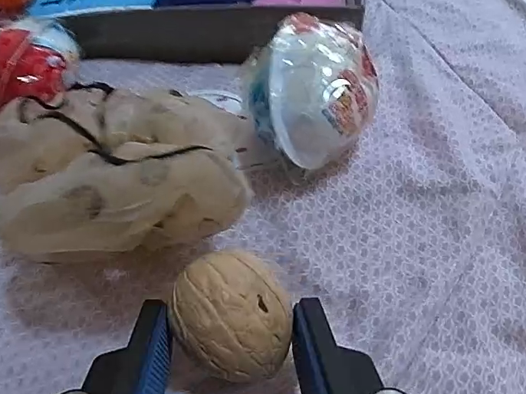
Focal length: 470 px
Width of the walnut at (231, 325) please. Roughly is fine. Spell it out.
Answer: thirty millimetres
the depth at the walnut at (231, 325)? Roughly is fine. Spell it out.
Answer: one hundred seven millimetres
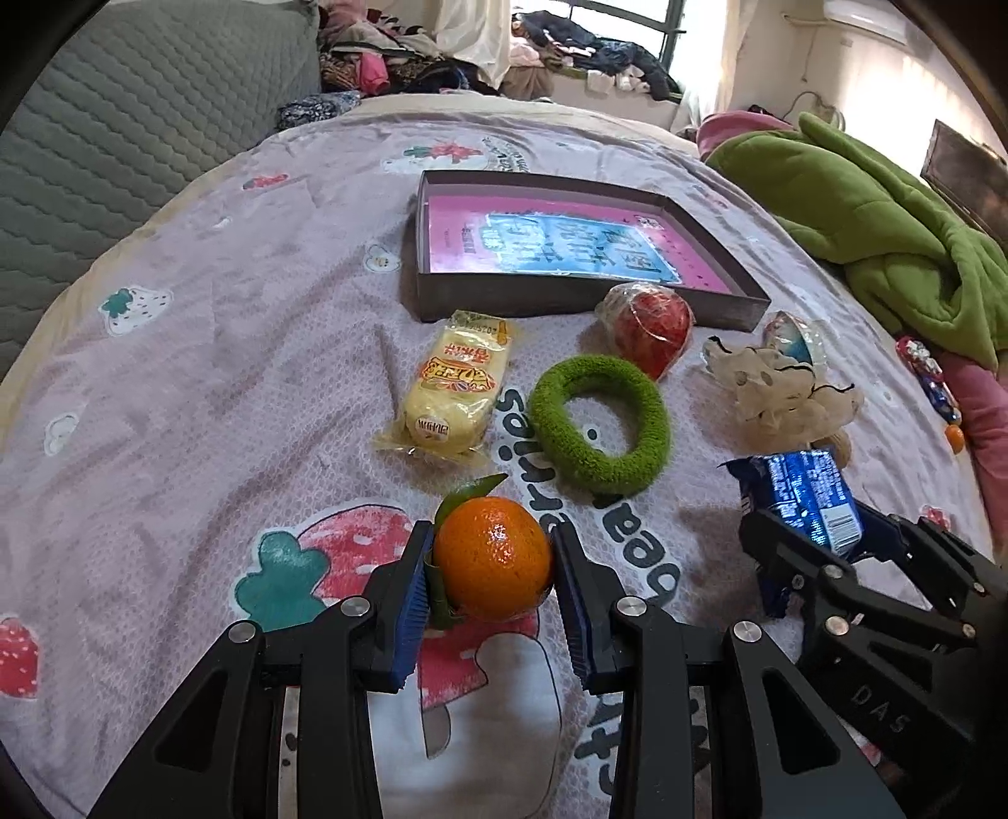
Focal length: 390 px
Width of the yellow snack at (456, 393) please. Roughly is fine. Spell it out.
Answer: thirty-nine millimetres
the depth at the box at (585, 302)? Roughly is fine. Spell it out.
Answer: two hundred fifty-three millimetres
